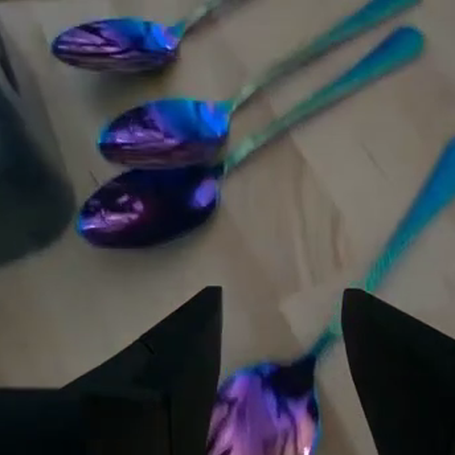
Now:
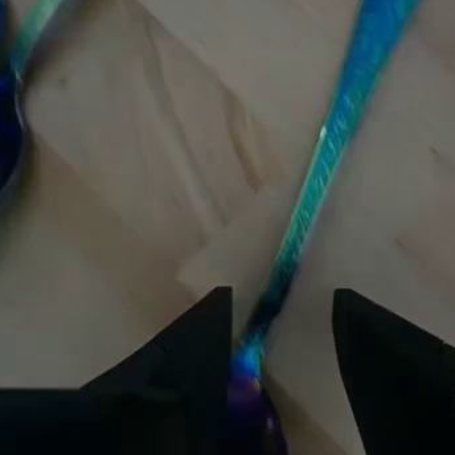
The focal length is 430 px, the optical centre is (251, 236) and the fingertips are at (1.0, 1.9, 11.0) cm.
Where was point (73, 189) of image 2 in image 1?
[234, 238]
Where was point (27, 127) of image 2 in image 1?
[219, 198]
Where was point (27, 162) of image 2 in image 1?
[215, 215]
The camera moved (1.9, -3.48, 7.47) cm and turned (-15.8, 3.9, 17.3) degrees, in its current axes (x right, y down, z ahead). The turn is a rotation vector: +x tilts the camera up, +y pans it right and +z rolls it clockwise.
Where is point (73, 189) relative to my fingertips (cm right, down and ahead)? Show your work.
Match in image 1: (234, 238)
Lens distortion: small
Without the rotation = (234, 238) rotated by (15.8, -3.9, -17.3) degrees = (187, 128)
Shift in x = 187 − 73 = 114 px
Pixels from centre = 187 − 251 = -64 px
Depth = (focal length × move right − pixels from centre × move ahead) / shift = (430 × 1.9 − (-64) × 7.47) / 114 = (817 − (-478.08)) / 114 = 1295.08 / 114 = 11.4 cm
Right of the camera = (x − centre x) × depth / focal length = (73 − 251) × 11.4 / 430 = -4.7 cm
Down from the camera = (y − centre y) × depth / focal length = (189 − 236) × 11.4 / 430 = -1.2 cm
From the fingertips = (right, down, depth) − fingertips = (-4.7, -1.2, 11.4) − (1.0, 1.9, 11.0) = (-5.7, -3.1, 0.4) cm
Is that point where the fingertips would close? no
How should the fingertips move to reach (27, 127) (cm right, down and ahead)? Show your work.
Match in image 1: (219, 198)
Lens distortion: small
Without the rotation = (219, 198) rotated by (15.8, -3.9, -17.3) degrees = (157, 90)
Shift in x = 157 − 27 = 130 px
Pixels from centre = 157 − 251 = -94 px
Depth = (focal length × move right − pixels from centre × move ahead) / shift = (430 × 1.9 − (-94) × 7.47) / 130 = (817 − (-702.18)) / 130 = 1519.18 / 130 = 11.7 cm
Right of the camera = (x − centre x) × depth / focal length = (27 − 251) × 11.7 / 430 = -6.1 cm
Down from the camera = (y − centre y) × depth / focal length = (127 − 236) × 11.7 / 430 = -3.0 cm
From the fingertips = (right, down, depth) − fingertips = (-6.1, -3.0, 11.7) − (1.0, 1.9, 11.0) = (-7.1, -4.9, 0.7) cm
Is that point where the fingertips would close? no
